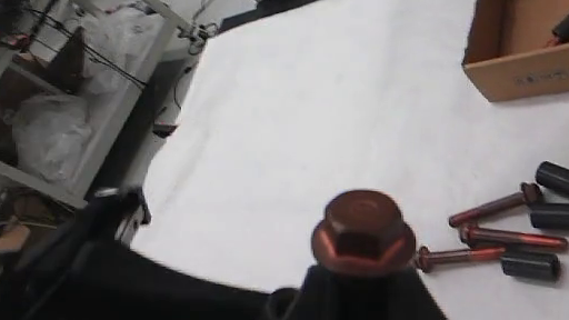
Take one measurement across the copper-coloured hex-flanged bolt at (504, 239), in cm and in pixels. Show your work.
Real span ≈ 7.3 cm
Edge pixels: (459, 233), (567, 248)
Apparent span = √((567 − 459)² + (248 − 233)²) = 109 px
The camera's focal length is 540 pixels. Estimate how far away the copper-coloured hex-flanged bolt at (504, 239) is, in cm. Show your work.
Distance = focal length × real span ÷ apparent span = 540 × 7.3 ÷ 109 = 36.2 cm
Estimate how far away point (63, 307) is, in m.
0.148
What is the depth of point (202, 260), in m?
0.587
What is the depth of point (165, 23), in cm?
260.4
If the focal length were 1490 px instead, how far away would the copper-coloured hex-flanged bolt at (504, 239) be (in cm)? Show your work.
Distance = focal length × real span ÷ apparent span = 1490 × 7.3 ÷ 109 = 99.8 cm
